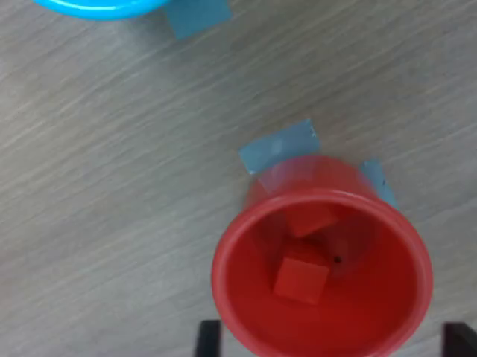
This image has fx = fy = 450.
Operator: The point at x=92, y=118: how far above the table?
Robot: about 0.0 inches
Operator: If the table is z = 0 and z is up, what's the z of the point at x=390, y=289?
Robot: about 2.0 inches
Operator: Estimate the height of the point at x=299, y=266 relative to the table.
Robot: about 1.3 inches
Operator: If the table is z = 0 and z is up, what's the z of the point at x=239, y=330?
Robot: about 2.9 inches
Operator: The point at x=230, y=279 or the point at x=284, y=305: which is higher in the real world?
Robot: the point at x=230, y=279
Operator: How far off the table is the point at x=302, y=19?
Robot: about 0.0 inches
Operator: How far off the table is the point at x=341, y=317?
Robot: about 1.8 inches
